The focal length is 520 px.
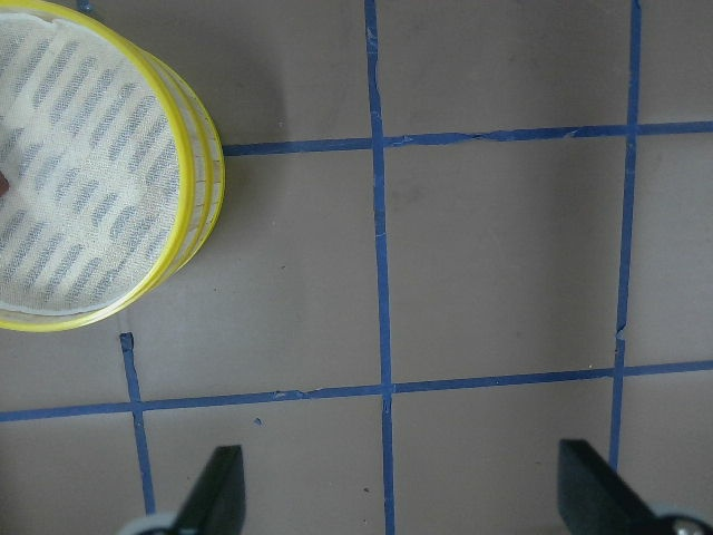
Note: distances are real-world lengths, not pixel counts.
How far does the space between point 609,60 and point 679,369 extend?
0.315 metres

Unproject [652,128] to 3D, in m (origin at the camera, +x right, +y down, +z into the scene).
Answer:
(0.272, -0.129, 0.479)

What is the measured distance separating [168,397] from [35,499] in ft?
0.585

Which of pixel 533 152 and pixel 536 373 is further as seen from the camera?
pixel 536 373

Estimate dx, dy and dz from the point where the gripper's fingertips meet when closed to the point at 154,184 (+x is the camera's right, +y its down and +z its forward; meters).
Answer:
(-0.162, -0.119, 0.222)

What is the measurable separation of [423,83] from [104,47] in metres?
0.256

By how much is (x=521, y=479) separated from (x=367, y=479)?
0.536 feet

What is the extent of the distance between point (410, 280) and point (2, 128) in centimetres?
34.9

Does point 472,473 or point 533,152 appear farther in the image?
point 472,473

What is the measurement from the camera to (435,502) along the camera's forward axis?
54.4 cm

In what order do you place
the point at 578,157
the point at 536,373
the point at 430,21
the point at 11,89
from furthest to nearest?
the point at 536,373 → the point at 578,157 → the point at 430,21 → the point at 11,89

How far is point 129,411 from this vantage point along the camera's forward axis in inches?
19.97

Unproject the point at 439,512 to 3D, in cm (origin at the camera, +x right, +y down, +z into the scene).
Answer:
(8.5, 25.8, 54.7)

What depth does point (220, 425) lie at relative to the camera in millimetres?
515

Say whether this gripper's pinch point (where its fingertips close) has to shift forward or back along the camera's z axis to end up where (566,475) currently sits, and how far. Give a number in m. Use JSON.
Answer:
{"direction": "back", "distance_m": 0.020}

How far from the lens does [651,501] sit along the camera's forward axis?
558mm

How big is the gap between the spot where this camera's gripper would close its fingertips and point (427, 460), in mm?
405

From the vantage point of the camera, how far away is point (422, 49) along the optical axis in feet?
1.492

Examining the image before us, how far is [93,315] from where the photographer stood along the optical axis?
0.366m

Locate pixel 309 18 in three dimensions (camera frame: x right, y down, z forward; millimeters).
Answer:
(-43, -215, 447)

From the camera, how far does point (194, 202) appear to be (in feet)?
1.187

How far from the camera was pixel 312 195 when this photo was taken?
476 millimetres

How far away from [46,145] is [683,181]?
0.548m

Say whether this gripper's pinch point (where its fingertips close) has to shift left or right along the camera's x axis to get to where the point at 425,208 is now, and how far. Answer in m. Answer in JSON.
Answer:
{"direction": "right", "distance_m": 0.050}

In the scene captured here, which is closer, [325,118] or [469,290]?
[325,118]

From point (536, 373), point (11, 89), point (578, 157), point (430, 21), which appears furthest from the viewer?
point (536, 373)

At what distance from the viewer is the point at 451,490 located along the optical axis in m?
0.543
